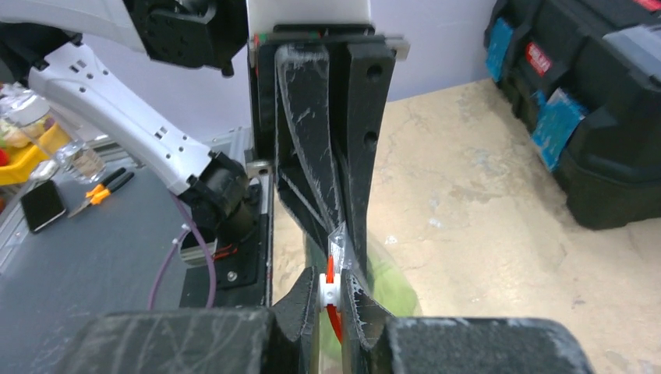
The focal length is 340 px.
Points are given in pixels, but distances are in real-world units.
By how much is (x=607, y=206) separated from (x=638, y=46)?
172 millimetres

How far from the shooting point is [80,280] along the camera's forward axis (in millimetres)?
559

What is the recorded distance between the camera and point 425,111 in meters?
0.674

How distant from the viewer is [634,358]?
34.0cm

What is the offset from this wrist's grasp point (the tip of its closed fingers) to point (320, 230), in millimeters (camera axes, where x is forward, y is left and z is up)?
(43, 6, 14)

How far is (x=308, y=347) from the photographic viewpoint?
73 mm

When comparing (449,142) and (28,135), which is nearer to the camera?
(449,142)

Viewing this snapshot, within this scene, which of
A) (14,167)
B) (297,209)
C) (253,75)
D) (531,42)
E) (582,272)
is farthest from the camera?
(14,167)

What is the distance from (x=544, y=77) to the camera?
1.410 feet

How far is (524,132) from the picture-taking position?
57.9 centimetres

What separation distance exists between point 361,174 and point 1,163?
113.5cm

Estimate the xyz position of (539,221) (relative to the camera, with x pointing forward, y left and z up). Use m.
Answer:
(0.461, -0.279, -0.042)

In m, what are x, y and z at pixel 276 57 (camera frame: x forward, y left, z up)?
(0.142, 0.025, 0.057)

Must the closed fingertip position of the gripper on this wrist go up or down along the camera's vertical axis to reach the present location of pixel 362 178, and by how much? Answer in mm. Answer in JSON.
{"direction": "up", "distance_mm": 42}

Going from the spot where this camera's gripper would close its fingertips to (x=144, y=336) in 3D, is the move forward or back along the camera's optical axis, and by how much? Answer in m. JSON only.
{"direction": "back", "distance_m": 0.114}

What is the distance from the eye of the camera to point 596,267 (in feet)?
1.330

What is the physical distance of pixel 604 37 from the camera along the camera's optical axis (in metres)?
0.362

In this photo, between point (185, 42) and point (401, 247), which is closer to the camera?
point (185, 42)

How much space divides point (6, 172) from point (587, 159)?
1.211 metres

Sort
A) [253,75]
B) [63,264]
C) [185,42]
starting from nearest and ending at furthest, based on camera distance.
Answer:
[253,75]
[185,42]
[63,264]

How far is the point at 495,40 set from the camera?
566 millimetres

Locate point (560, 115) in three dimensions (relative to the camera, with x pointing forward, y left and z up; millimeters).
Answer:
(401, -269, 90)

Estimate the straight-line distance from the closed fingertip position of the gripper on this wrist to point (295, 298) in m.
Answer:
0.047

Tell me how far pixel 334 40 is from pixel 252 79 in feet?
0.147

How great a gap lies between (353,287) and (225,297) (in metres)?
0.421

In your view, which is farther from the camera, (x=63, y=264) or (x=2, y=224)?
(x=2, y=224)
